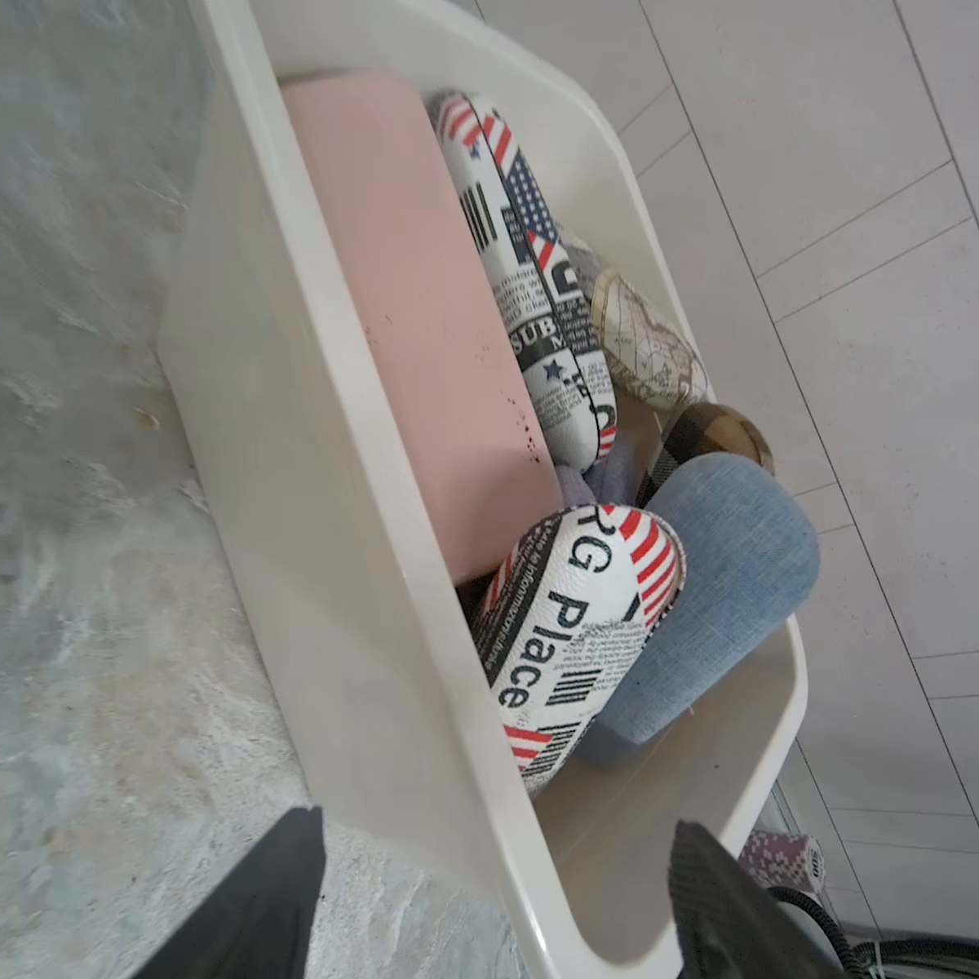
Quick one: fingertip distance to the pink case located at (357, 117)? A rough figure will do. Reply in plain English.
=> I estimate 201 mm.
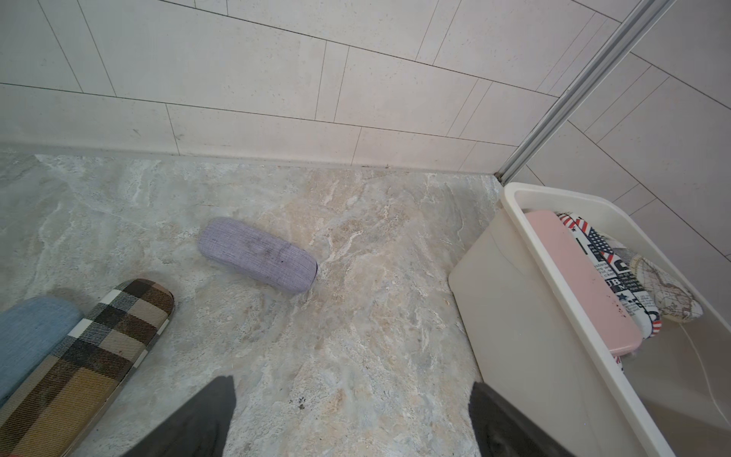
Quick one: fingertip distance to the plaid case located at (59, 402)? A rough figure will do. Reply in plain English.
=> I estimate 278 mm.
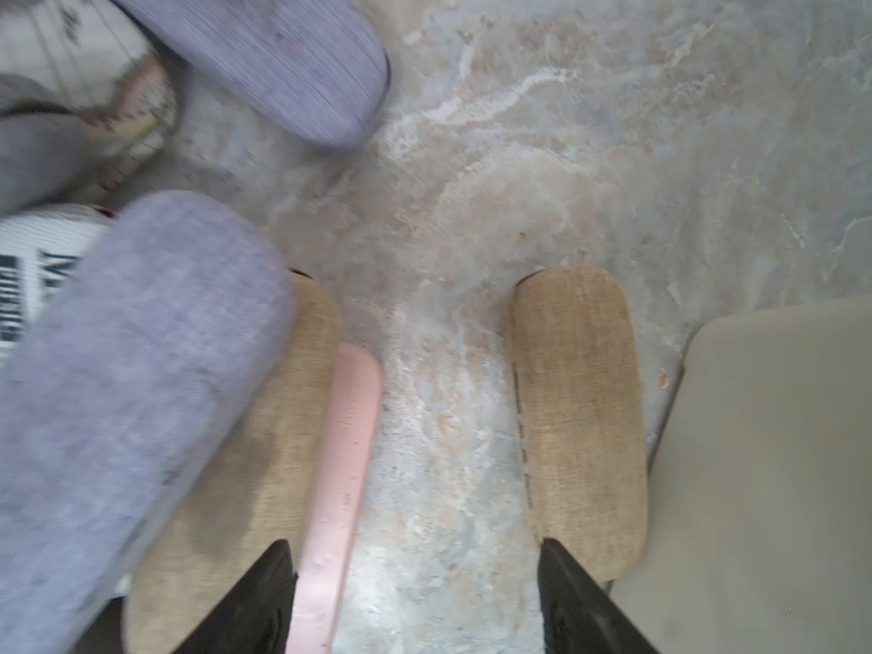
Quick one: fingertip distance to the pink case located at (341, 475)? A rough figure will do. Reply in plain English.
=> I estimate 90 mm.
